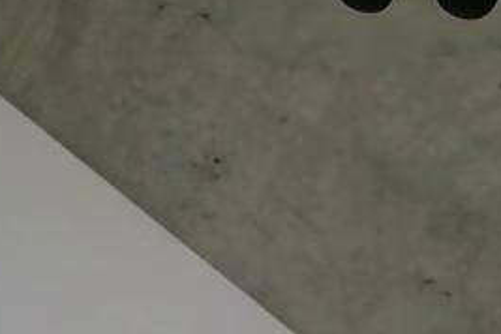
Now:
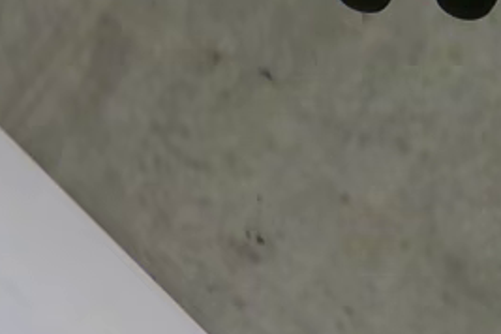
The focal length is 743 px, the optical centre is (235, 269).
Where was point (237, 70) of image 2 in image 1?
[180, 15]
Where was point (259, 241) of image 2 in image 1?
[216, 161]
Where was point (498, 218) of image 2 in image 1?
[411, 122]
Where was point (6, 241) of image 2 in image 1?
[3, 189]
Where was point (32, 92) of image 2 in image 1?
[11, 52]
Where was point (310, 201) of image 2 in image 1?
[255, 123]
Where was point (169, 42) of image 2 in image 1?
out of view
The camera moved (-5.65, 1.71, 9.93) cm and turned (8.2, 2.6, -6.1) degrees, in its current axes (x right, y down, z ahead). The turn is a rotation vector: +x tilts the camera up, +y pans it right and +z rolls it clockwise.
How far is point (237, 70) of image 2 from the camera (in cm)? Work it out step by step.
In image 1: (180, 15)
Lens distortion: small
Corrected for the turn = (180, 15) rotated by (-8.2, -2.6, 6.1) degrees = (170, 122)
Shift in x = 170 - 237 = -67 px
Pixels from centre = 170 - 235 = -65 px
Depth = (focal length * move right - pixels from centre * move ahead) / shift = (743 * (-5.65) - (-65) * 9.93) / (-67) = (-4197.95 - (-645.45)) / (-67) = -3552.5 / (-67) = 53.0 cm
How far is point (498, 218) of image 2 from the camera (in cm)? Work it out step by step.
In image 1: (411, 122)
Lens distortion: small
Corrected for the turn = (411, 122) rotated by (-8.2, -2.6, 6.1) degrees = (382, 248)
Shift in x = 382 - 498 = -116 px
Pixels from centre = 382 - 235 = 147 px
Depth = (focal length * move right - pixels from centre * move ahead) / shift = (743 * (-5.65) - 147 * 9.93) / (-116) = (-4197.95 - 1459.71) / (-116) = -5657.66 / (-116) = 48.8 cm
